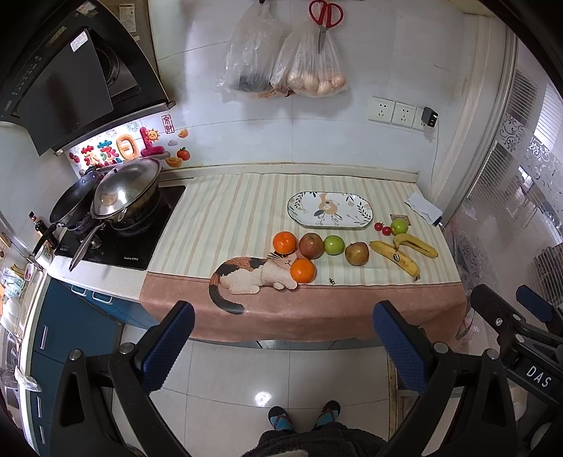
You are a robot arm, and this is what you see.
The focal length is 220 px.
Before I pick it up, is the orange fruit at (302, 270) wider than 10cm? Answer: nope
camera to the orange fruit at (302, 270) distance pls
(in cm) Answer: Roughly 52.2cm from the viewpoint.
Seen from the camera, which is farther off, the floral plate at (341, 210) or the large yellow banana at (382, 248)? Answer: I think the floral plate.
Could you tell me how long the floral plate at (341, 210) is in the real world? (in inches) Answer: Roughly 11.1in at its longest.
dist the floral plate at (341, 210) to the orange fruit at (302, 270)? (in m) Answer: 0.285m or so.
